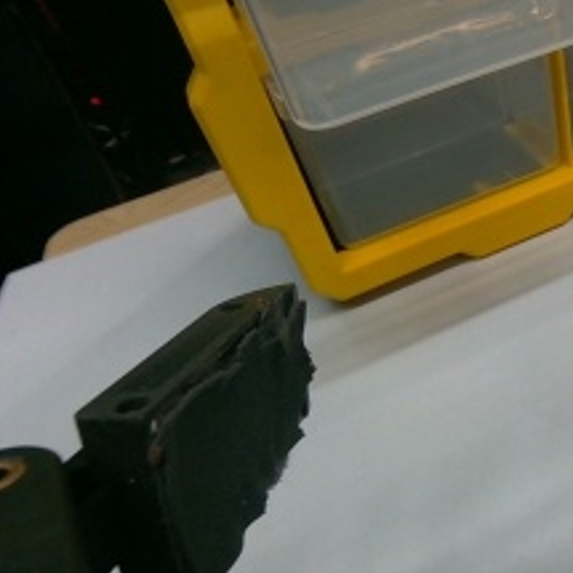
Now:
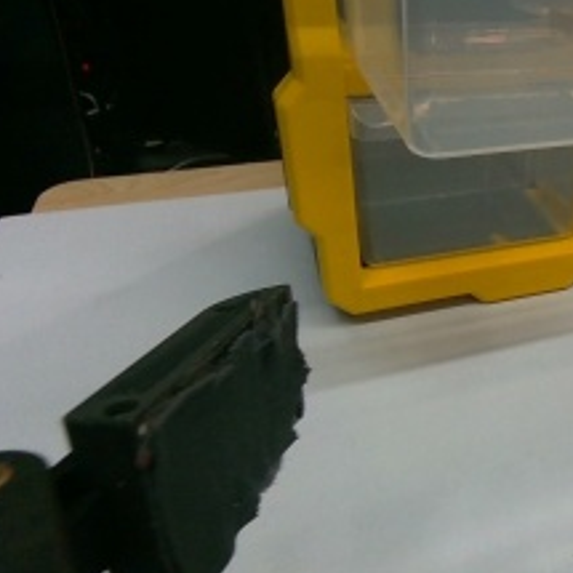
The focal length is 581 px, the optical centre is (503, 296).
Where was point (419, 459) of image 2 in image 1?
[426, 439]
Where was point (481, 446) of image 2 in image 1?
[487, 413]
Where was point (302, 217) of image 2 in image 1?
[257, 215]
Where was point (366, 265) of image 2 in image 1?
[341, 248]
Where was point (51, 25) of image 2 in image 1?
[47, 67]
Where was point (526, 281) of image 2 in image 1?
[517, 226]
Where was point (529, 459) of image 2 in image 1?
[538, 418]
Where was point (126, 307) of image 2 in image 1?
[131, 338]
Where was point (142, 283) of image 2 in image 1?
[143, 311]
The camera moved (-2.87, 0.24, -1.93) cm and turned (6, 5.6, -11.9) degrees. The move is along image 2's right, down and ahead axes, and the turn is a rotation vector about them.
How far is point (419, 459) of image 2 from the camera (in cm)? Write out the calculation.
In image 1: (426, 439)
Lens distortion: small
Corrected for the turn = (426, 439) rotated by (-6, -5.6, 11.9) degrees = (328, 483)
Disparity in x = 328 - 419 = -91 px
Pixels from centre = 328 - 503 = -175 px
Depth = (focal length * move right - pixels from centre * move ahead) / disparity = (581 * (-2.87) - (-175) * (-1.93)) / (-91) = (-1667.47 - 337.75) / (-91) = -2005.22 / (-91) = 22.0 cm
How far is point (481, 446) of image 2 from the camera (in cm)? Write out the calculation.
In image 1: (487, 413)
Lens distortion: small
Corrected for the turn = (487, 413) rotated by (-6, -5.6, 11.9) degrees = (398, 467)
Disparity in x = 398 - 481 = -83 px
Pixels from centre = 398 - 503 = -105 px
Depth = (focal length * move right - pixels from centre * move ahead) / disparity = (581 * (-2.87) - (-105) * (-1.93)) / (-83) = (-1667.47 - 202.65) / (-83) = -1870.12 / (-83) = 22.5 cm
